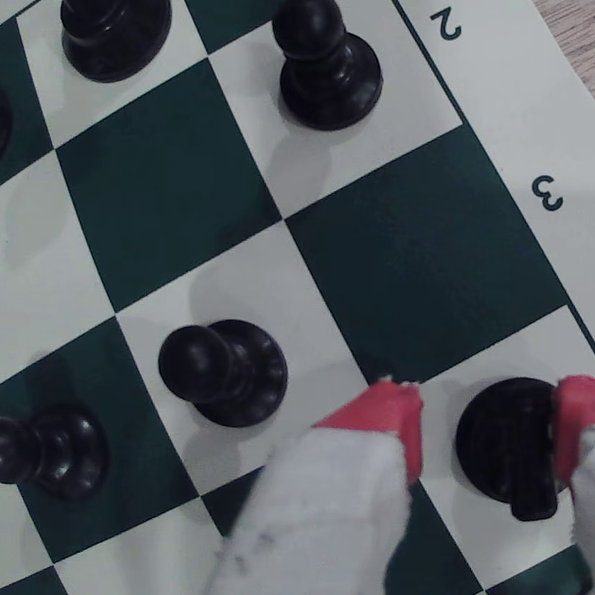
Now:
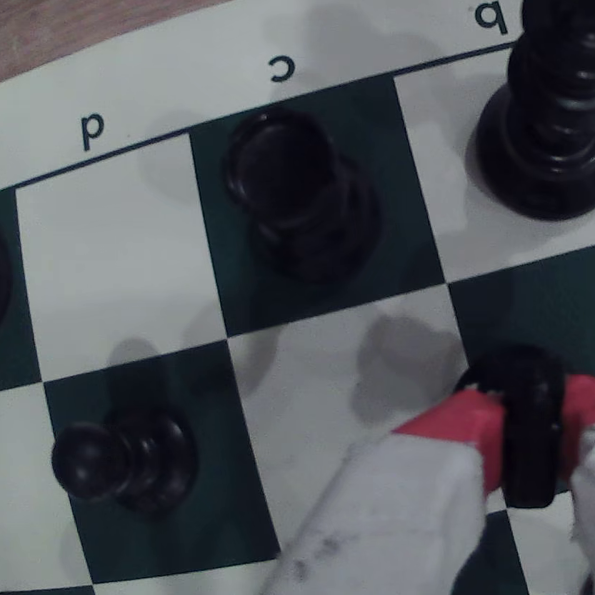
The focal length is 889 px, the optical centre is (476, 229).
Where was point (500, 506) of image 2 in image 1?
[111, 315]
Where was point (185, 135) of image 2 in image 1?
out of view
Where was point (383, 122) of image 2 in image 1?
[11, 50]
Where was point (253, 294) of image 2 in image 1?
out of view
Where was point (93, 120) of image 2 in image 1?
out of view
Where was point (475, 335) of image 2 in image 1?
[77, 182]
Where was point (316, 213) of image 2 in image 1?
out of view
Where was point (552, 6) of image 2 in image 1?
out of view
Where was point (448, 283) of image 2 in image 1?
[56, 149]
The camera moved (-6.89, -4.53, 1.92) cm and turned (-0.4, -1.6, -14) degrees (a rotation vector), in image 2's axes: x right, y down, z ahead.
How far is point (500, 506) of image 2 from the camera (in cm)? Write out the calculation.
Same point in image 1: (111, 315)
Lens distortion: too large to triangulate
Depth by eye: about 13.4 cm
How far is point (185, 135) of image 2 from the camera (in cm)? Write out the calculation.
Same point in image 1: out of view, so can't triangulate
Depth by eye: about 14.7 cm
